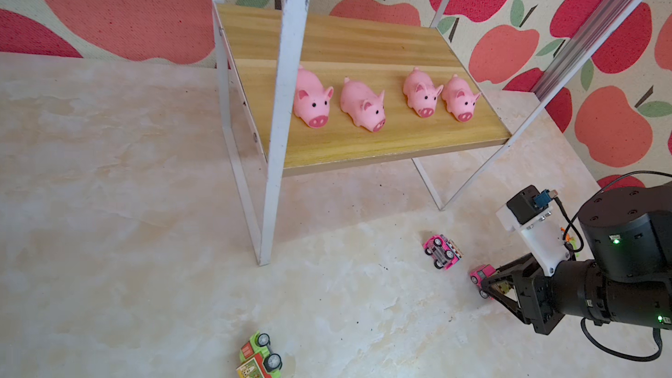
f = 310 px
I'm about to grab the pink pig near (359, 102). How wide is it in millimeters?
About 44 millimeters.
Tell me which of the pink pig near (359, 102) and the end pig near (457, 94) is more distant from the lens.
The end pig.
